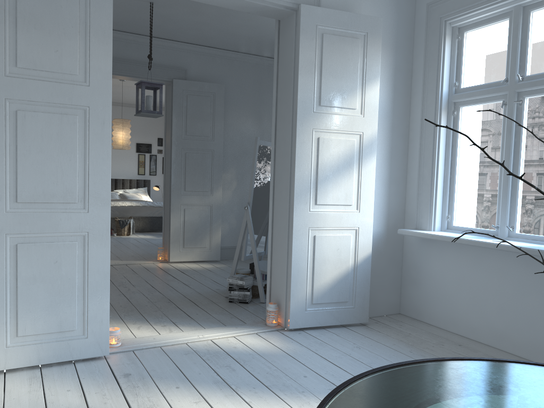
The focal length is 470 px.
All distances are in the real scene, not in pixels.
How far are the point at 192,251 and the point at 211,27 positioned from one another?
276 cm

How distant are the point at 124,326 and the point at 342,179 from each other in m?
1.94

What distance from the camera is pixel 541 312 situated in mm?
2976

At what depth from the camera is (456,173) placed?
11.9ft

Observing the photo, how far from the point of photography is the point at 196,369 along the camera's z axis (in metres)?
2.72

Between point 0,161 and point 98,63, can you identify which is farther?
point 98,63

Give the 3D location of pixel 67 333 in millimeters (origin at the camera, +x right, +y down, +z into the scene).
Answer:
(-1182, 700, 2720)

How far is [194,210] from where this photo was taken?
6.15 metres

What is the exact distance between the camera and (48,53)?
2561mm

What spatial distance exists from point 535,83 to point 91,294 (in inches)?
121

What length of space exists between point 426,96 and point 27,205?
2.93 metres

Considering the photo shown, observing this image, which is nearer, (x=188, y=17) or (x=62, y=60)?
(x=62, y=60)

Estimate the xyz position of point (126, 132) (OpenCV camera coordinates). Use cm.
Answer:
(-259, -142, 838)

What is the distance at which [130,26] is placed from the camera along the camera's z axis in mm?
5396

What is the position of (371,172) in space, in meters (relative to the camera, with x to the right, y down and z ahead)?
(0.76, -0.30, 3.59)

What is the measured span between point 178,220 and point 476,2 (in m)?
4.15

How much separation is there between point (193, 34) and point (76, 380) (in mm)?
4310

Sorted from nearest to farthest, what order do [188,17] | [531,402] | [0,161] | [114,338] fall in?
[531,402] → [0,161] → [114,338] → [188,17]

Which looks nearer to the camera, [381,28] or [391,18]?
[381,28]

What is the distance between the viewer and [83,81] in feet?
8.73

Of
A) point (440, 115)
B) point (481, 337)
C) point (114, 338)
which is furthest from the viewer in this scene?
point (440, 115)

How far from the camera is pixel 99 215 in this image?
2749 millimetres

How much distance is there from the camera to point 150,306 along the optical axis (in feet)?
13.2
